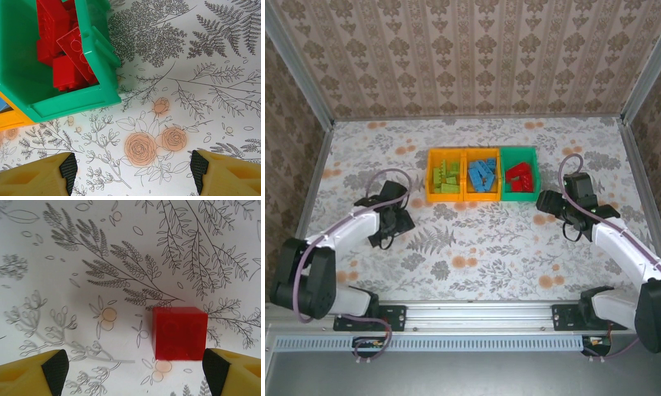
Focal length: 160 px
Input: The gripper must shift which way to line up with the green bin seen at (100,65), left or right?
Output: That's left.
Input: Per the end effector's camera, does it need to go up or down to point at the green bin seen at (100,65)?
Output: Up, as the camera sees it.
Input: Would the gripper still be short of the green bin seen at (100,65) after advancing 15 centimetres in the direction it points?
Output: No.
